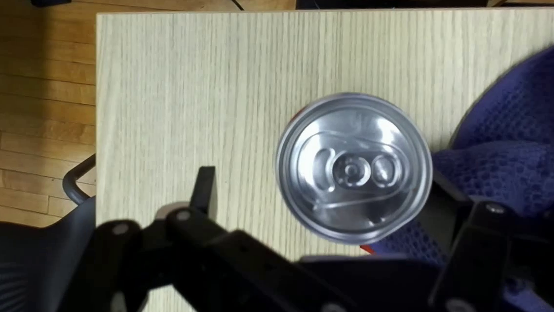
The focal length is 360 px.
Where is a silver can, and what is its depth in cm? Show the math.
Location: (353, 170)
Opposite edges: (309, 105), (396, 229)
Apparent span = √((396 - 309)² + (229 - 105)²) = 151 px
Actual span ≈ 5.8 cm
Depth = focal length · actual span / apparent span = 360 · 5.8 / 151 = 13.8 cm
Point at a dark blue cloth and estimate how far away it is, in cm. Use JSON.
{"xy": [496, 163], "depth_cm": 18.1}
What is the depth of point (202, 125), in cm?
24.3
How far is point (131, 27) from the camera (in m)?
0.243
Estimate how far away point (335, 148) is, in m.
0.145
